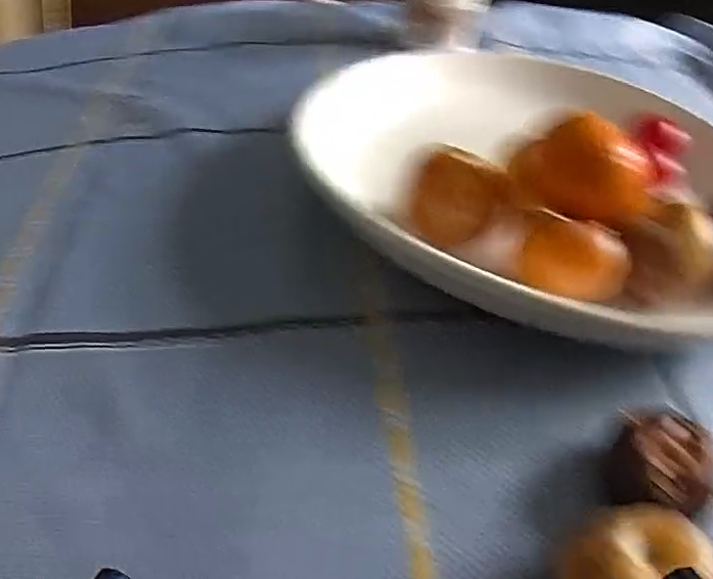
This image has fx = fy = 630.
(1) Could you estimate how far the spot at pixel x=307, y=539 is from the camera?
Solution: 166 mm.
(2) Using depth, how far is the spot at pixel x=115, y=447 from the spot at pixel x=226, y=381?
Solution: 44 mm.
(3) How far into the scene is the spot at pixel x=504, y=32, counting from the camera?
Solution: 523 mm.
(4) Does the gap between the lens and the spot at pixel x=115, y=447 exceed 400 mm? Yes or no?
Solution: No.
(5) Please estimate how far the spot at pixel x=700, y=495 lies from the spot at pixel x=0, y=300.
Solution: 272 mm.
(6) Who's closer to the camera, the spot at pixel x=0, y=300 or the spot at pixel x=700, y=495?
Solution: The spot at pixel x=700, y=495.
